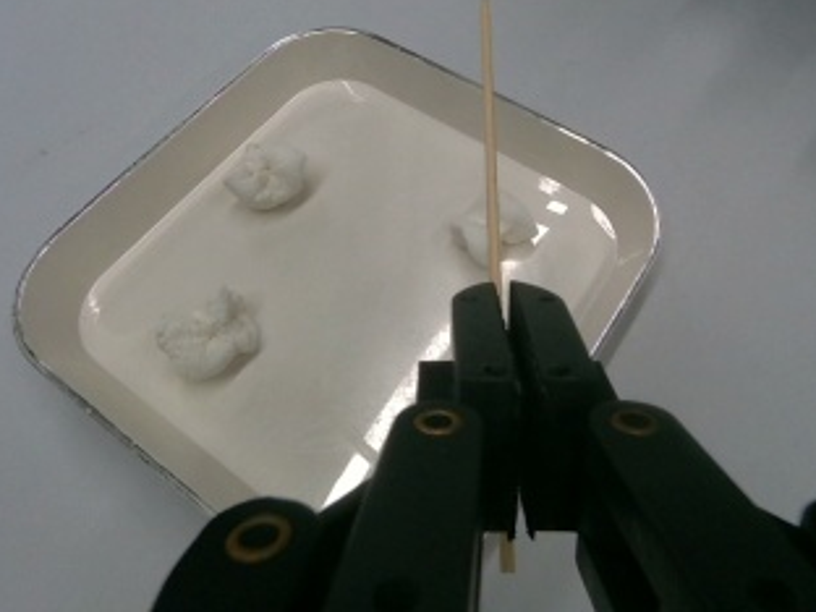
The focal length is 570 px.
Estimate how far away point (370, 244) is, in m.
0.185
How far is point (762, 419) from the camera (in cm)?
16.1
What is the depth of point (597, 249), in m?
0.184
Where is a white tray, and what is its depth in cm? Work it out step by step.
Pixel: (346, 265)
Opposite edges: (134, 443), (444, 71)
Apparent size = √((444 − 134)² + (443 − 71)²) = 484 px
Actual size ≈ 15.0 cm
Distance = focal length × actual size ÷ apparent size = 570 × 15.0 ÷ 484 = 17.7 cm
